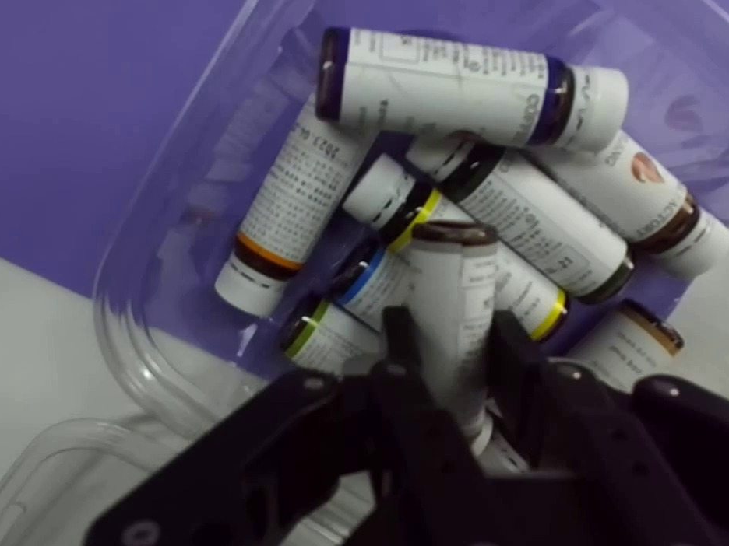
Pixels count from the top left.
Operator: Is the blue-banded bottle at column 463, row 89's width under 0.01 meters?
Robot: No.
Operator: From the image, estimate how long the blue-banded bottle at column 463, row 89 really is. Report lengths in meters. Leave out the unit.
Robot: 0.078
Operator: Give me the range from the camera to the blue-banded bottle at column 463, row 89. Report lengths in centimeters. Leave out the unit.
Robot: 14.1
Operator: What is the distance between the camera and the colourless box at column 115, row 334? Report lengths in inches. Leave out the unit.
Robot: 8.2
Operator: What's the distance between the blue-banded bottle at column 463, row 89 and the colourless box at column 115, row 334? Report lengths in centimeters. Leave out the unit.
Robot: 14.6
